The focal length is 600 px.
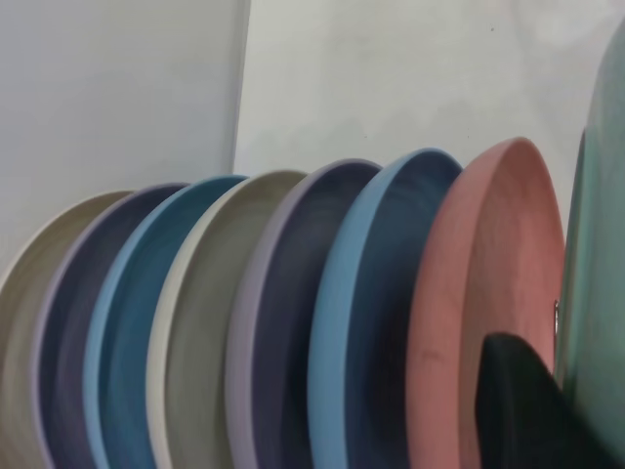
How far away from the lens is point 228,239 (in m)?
0.27

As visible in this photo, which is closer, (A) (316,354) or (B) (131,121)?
(A) (316,354)

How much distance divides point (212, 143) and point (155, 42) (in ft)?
0.33

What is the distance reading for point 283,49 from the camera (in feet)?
1.66

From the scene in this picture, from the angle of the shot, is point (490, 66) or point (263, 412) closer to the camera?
point (263, 412)

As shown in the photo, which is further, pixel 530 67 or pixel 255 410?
pixel 530 67

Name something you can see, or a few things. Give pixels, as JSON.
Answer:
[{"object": "salmon-pink plate", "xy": [488, 294]}, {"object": "green plate", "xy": [598, 245]}]

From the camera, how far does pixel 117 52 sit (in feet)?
1.68

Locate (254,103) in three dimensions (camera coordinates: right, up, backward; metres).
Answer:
(-0.055, 0.118, -0.510)

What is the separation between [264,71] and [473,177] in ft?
1.09

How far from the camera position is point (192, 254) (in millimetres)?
254

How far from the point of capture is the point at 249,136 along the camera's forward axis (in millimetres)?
504

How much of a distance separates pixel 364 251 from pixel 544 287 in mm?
131

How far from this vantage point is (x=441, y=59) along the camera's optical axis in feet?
1.44

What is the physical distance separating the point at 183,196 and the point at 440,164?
0.12m

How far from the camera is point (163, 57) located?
537mm

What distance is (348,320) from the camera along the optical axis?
211 mm

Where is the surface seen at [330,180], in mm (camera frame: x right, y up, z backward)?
(5, 27, -267)
